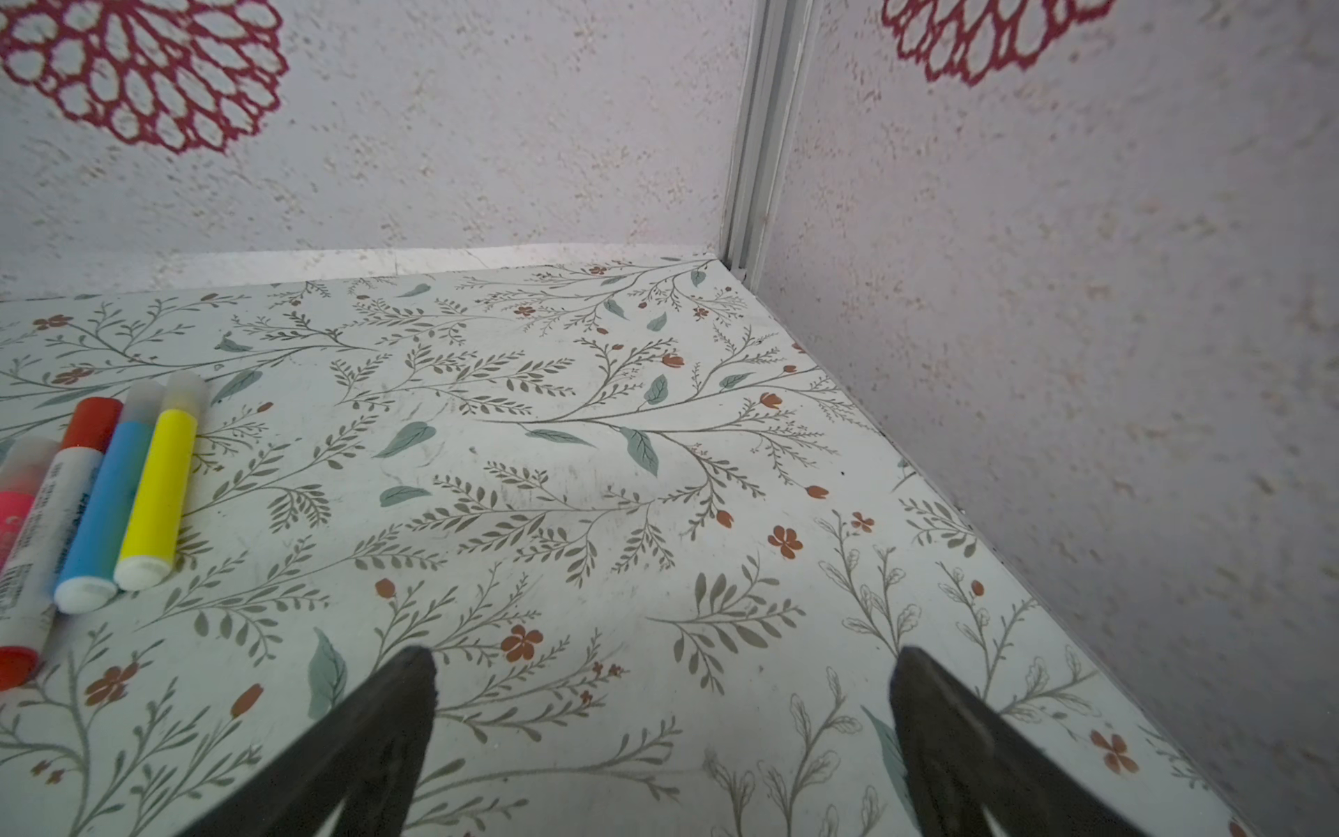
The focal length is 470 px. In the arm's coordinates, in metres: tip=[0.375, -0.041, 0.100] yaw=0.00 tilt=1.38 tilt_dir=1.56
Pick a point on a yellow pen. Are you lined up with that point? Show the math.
Yellow pen: at (146, 559)
Spot straight below the gripper: (645, 812)
Offset right in the image ≈ -0.200 m
Offset up in the image ≈ 0.070 m
Image right, in the arm's axes = (cos(yaw), sin(yaw)) = (cos(0.00), sin(0.00)) = (1.000, 0.000)
Image up, in the arm's axes = (-sin(yaw), cos(yaw)) = (0.000, 1.000)
Move = offset right · image right + offset up · image up = -0.200 · (1.000, 0.000) + 0.070 · (0.000, 1.000) = (-0.200, 0.070) m
Goal = tip + move = (0.375, -0.041) + (-0.200, 0.070) = (0.175, 0.029) m
Distance to move = √((-0.200)² + 0.070²) = 0.212 m
Lined up (within 0.02 m)? 0.212 ≥ 0.02, so no
